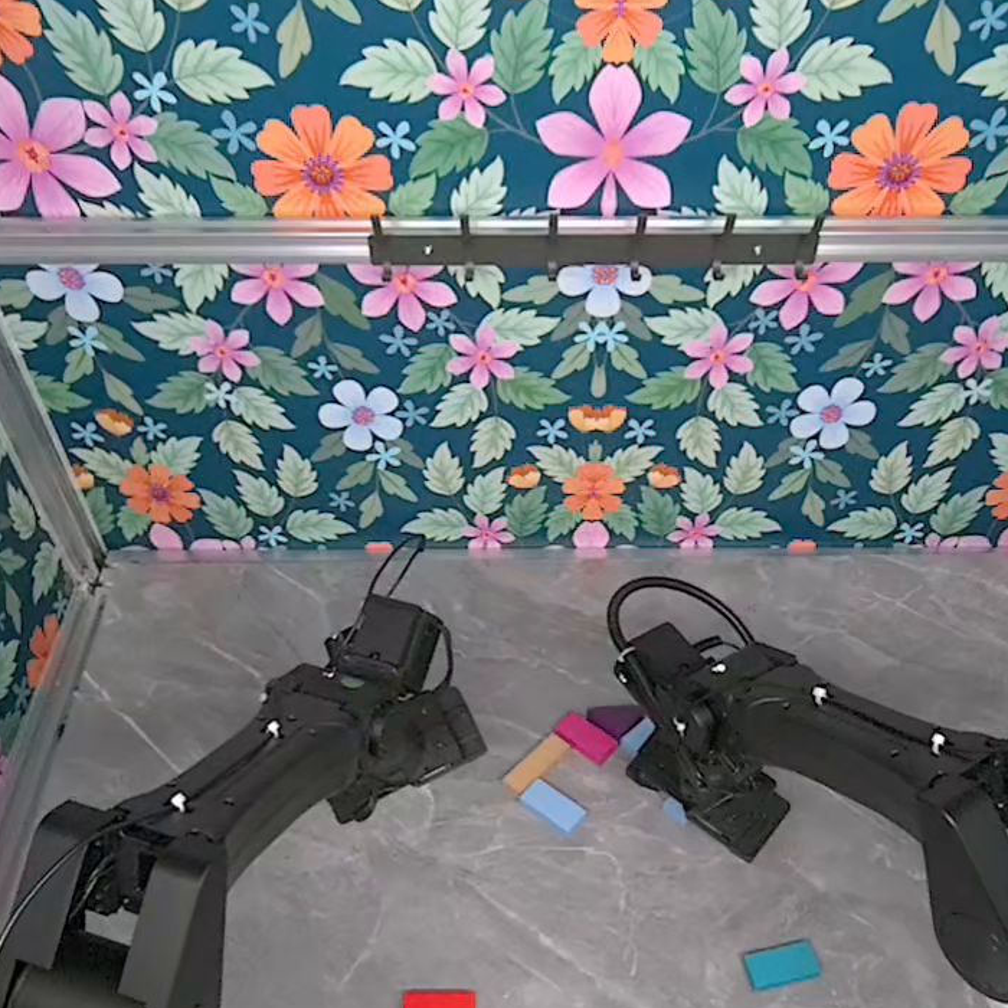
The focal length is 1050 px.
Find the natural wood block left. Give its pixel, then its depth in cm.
(553, 752), 104.6 cm
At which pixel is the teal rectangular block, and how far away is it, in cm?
(786, 964), 91.9 cm
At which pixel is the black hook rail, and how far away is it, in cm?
(462, 246), 93.1 cm
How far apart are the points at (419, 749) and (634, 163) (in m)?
0.534
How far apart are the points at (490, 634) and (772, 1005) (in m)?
0.483
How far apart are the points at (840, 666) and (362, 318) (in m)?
0.614
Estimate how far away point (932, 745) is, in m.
0.603
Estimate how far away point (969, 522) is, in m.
1.230
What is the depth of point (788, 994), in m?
0.904
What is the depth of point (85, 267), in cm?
98.6
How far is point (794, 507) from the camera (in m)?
1.218
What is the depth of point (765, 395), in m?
1.102
